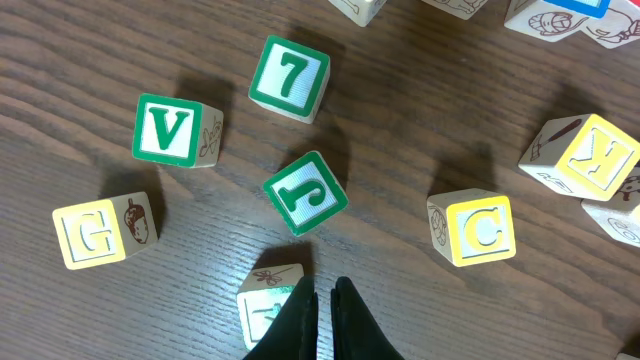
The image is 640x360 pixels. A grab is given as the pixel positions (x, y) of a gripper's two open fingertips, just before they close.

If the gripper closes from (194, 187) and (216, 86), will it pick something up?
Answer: Yes

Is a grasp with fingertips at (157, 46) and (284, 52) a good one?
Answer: No

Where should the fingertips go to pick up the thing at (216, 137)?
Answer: [[196, 80], [196, 188]]

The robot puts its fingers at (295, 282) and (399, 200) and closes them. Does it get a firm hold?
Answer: No

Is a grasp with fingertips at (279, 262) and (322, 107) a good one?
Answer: No

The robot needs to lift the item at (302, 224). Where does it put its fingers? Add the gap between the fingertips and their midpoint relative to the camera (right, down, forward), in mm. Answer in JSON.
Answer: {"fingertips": [[267, 215], [351, 161]], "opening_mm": 53, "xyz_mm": [-7, 4, 172]}

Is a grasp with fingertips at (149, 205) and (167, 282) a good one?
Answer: No

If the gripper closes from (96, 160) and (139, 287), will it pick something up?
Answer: Yes

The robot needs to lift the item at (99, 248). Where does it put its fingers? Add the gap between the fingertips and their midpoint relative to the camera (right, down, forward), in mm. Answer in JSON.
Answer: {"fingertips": [[113, 185], [132, 262]], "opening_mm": 43, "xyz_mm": [-108, 24, 175]}

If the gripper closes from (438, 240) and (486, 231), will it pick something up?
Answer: No

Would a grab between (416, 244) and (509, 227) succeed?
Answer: Yes

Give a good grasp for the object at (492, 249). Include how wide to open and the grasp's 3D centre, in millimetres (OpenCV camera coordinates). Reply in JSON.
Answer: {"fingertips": [[388, 241], [533, 199]], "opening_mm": 80, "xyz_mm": [73, 21, 172]}

